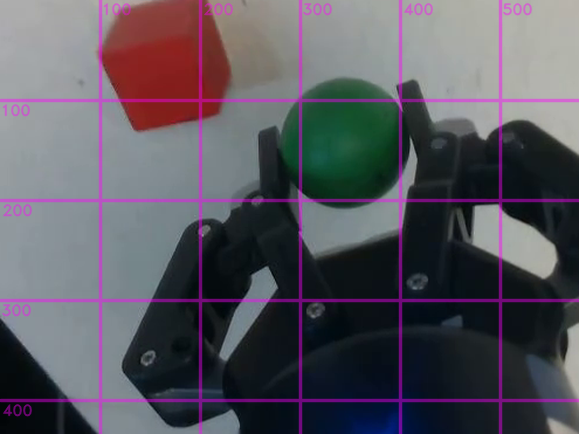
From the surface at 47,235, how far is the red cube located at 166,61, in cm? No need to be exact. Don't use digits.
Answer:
Twenty-two centimetres.
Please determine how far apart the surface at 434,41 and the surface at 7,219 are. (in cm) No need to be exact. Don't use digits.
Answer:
Thirty-two centimetres.
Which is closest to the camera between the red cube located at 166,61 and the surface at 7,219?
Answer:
The red cube located at 166,61.
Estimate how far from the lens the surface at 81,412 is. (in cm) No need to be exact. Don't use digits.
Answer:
Sixty-seven centimetres.
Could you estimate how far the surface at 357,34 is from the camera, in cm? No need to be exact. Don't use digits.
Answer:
Thirty-nine centimetres.
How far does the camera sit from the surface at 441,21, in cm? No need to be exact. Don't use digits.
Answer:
Thirty-eight centimetres.
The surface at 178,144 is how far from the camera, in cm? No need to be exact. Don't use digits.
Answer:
Forty-five centimetres.
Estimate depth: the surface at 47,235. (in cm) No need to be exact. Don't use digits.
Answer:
Fifty-one centimetres.
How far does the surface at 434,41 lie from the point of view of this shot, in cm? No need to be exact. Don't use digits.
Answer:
Thirty-nine centimetres.
